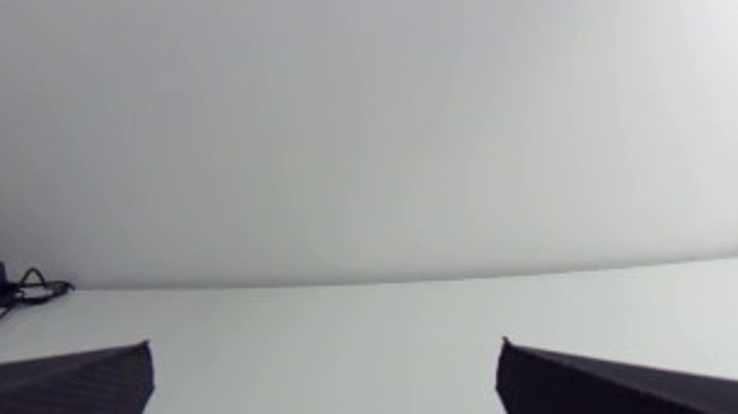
Tell me the distance from the viewpoint to the surface at (x=85, y=131).
Answer: roughly 0.731m
From where this photo was taken, how far away is the surface at (x=119, y=124)?
Answer: roughly 0.734m
From where the camera stands, is the surface at (x=710, y=211) or the surface at (x=39, y=27) closer?
Answer: the surface at (x=39, y=27)
